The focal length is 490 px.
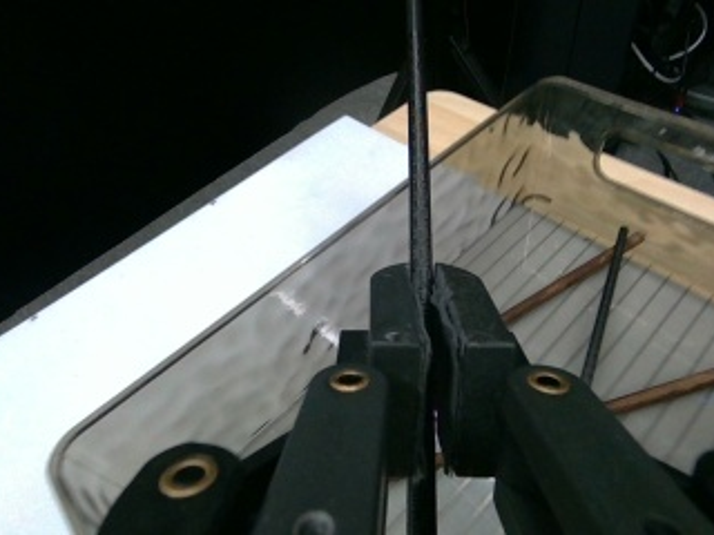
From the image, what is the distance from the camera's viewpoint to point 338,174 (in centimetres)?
33.3

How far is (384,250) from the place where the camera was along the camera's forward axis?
0.218m

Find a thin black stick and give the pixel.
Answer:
[418, 143]

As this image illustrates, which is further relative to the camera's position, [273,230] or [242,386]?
[273,230]

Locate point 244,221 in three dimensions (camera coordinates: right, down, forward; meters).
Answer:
(-0.072, -0.030, 0.316)

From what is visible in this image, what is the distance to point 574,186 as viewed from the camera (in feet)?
0.860

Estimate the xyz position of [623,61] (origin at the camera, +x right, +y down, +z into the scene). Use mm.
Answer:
(583, -451, 1034)

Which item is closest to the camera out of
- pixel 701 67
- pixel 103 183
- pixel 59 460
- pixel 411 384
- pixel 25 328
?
pixel 411 384

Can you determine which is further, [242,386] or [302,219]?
[302,219]

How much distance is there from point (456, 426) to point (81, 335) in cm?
26.2

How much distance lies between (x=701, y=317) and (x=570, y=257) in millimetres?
66

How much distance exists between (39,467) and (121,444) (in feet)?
0.321

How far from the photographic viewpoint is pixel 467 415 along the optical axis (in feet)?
0.242

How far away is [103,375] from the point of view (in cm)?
25.4

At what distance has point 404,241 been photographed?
0.225 metres

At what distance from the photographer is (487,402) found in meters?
0.073

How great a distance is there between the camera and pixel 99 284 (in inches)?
11.76

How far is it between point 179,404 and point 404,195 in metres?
0.120
